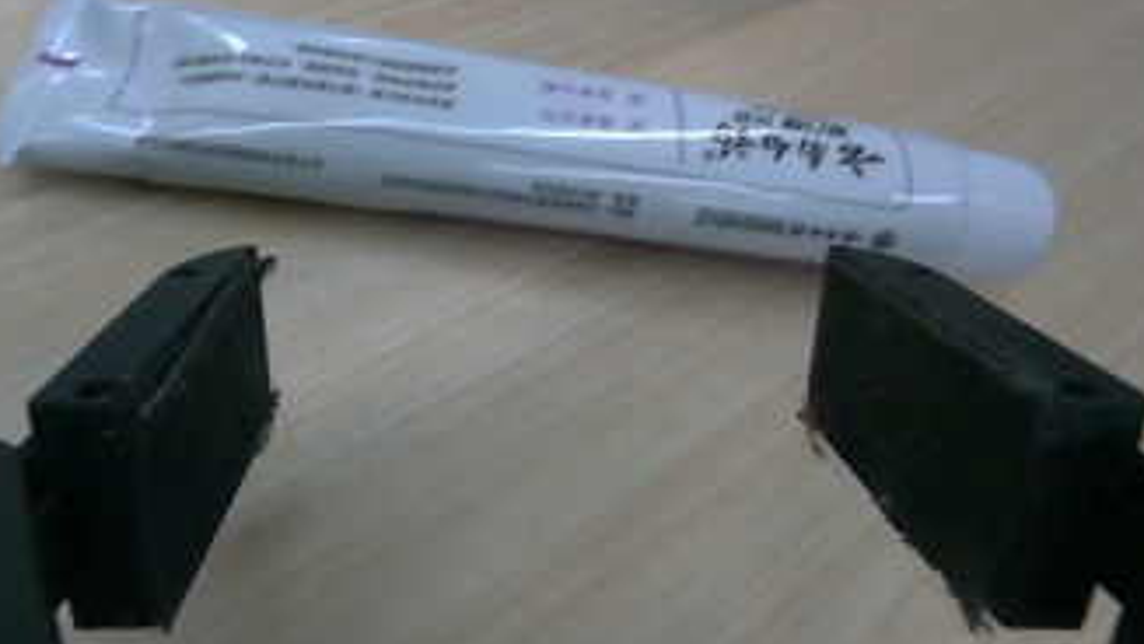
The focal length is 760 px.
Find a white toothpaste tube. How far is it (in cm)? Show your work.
Pixel: (166, 92)
Edges: (19, 69), (1051, 191)
Span in the image = sqrt((1051 - 19)^2 + (191 - 69)^2) = 1039 px
Physical span ≈ 19.9 cm
Distance = focal length * physical span / span in the image = 760 * 19.9 / 1039 = 14.6 cm
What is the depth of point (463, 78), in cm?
14.3
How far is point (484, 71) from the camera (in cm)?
14.4
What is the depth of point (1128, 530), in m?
0.062
